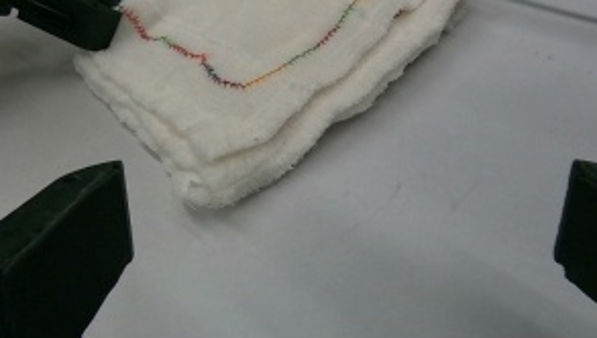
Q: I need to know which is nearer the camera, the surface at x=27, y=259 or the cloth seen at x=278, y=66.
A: The surface at x=27, y=259
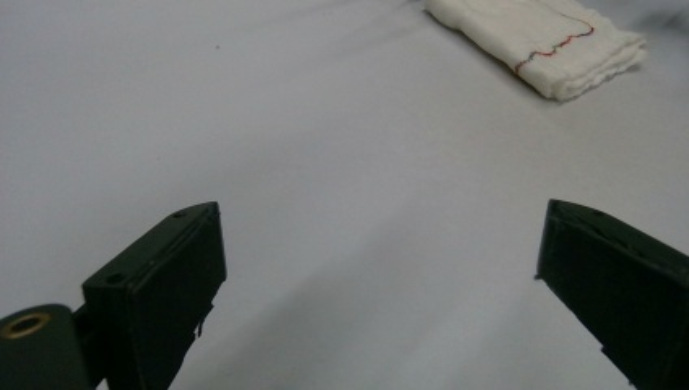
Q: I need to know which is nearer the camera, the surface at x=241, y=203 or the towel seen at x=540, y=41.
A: The surface at x=241, y=203
